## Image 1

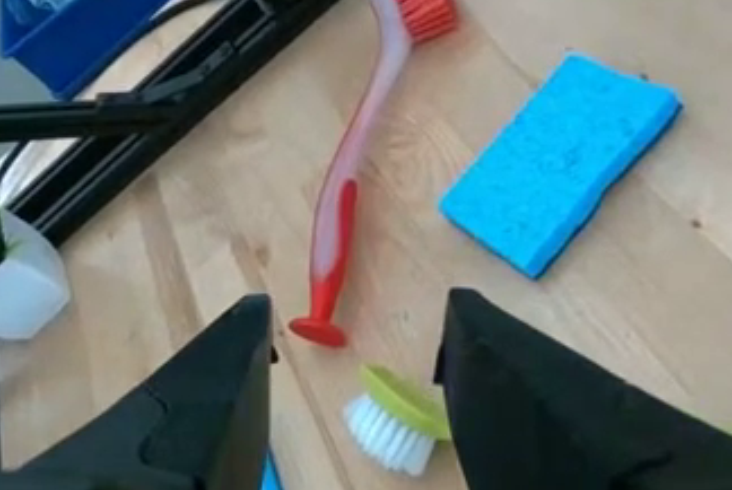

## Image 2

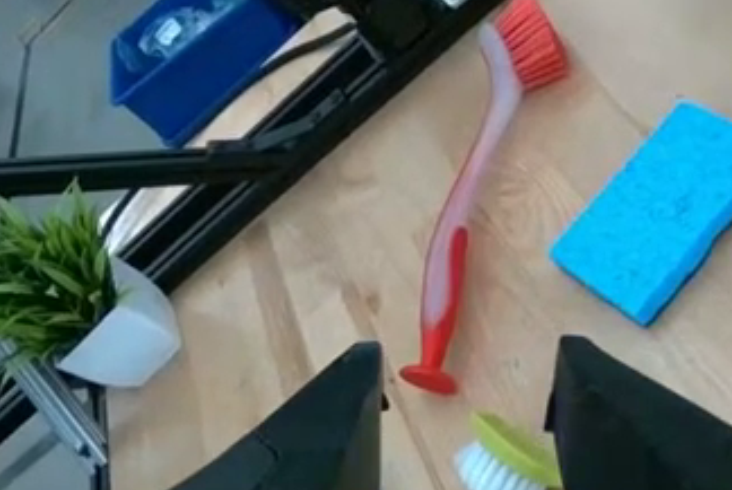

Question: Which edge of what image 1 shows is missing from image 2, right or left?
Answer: right

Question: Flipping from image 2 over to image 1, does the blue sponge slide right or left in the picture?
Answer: left

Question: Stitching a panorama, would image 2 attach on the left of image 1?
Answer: yes

